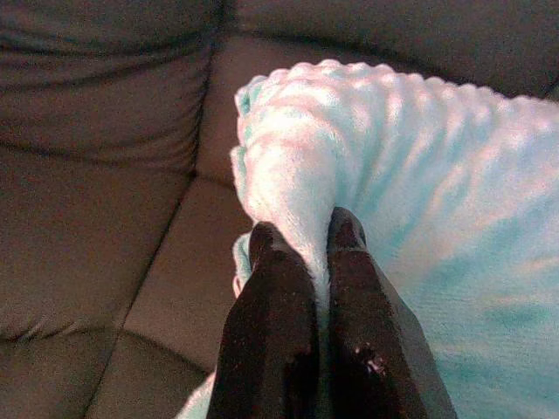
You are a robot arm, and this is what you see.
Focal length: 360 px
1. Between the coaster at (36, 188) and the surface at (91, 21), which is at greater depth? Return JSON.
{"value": null}
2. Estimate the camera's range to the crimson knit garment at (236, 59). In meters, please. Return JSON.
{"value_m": null}
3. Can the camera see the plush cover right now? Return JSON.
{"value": true}
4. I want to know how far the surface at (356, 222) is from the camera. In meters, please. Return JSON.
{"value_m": 0.089}
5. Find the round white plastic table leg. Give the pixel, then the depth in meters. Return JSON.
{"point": null, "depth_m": null}
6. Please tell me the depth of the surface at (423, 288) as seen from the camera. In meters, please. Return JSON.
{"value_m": 0.109}
